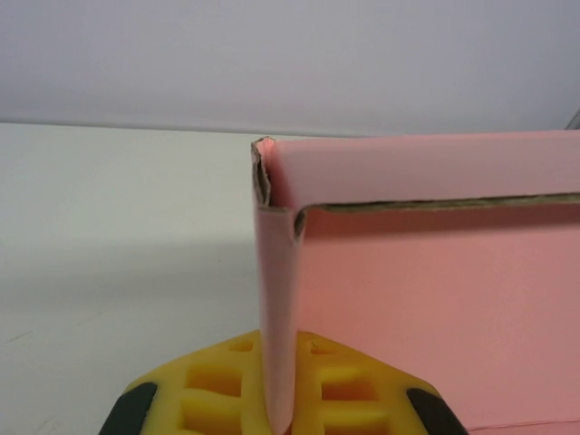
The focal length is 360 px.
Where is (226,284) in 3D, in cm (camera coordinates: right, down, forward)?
(-5.8, 6.3, 33.6)

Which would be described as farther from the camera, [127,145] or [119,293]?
[127,145]

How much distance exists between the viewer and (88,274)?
12.60 inches

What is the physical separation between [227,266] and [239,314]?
0.055m

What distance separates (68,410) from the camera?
23.7 cm

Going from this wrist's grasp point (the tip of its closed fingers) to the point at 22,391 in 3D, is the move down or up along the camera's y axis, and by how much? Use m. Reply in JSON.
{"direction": "down", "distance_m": 0.085}

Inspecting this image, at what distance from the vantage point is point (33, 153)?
0.437 m

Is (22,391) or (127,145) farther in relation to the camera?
(127,145)

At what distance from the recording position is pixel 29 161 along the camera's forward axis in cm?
42.4

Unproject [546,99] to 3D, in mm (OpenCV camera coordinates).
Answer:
(482, -220, 654)

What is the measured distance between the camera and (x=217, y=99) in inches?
21.31

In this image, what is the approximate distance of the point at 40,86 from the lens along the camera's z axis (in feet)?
1.576

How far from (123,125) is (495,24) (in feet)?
1.936

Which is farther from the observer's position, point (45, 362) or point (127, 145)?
point (127, 145)

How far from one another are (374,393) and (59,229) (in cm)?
37.8

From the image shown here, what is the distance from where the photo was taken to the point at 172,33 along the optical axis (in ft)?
1.543

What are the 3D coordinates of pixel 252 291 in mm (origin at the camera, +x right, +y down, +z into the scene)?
(-32, 69, 334)

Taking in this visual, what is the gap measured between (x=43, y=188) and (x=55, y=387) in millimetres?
237

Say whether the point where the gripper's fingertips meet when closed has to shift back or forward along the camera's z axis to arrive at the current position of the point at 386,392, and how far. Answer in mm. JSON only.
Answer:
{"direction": "back", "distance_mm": 31}

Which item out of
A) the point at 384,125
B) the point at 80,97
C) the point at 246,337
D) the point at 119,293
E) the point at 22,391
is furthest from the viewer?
the point at 384,125

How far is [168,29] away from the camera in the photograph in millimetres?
466

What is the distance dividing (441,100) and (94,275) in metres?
0.591

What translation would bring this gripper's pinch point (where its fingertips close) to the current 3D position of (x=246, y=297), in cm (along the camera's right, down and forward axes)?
(-4.0, 3.9, 23.5)

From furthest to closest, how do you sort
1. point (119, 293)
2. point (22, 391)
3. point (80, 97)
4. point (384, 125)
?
point (384, 125)
point (80, 97)
point (119, 293)
point (22, 391)

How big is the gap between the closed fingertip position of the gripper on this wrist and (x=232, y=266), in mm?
266

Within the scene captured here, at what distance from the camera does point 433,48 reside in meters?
0.549

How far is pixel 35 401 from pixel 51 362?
0.027m
